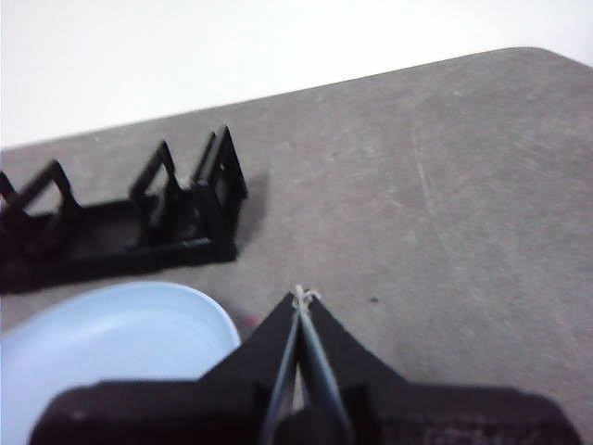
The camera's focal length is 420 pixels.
Input: So how far away from us is the blue plate at pixel (102,357) in this picture (centimetres)? Answer in a sentence.
Output: The blue plate at pixel (102,357) is at a depth of 30 centimeters.
Input: What depth does the camera see pixel (58,357) at (centimetres)? Tell me briefly.
Output: The z-distance from the camera to pixel (58,357) is 30 centimeters.
Input: what is distance of pixel (429,277) to the camera
Answer in centimetres. Tell me briefly.
Output: Looking through the camera, pixel (429,277) is about 30 centimeters away.
Input: Range to pixel (187,359) (centimetres)? Tell me briefly.
Output: The camera sees pixel (187,359) at a depth of 28 centimeters.
Input: Range to pixel (434,358) (centimetres)? Tell me briefly.
Output: The camera's distance to pixel (434,358) comes out to 24 centimeters.
Input: What's the z-distance of pixel (8,393) from the camera (centimetres)? Answer in a sentence.
Output: The estimated depth of pixel (8,393) from the camera is 28 centimeters.
Input: How far from the camera would you say pixel (281,120) is (centimetres)? Tell me briefly.
Output: Measured from the camera, pixel (281,120) is 62 centimeters away.
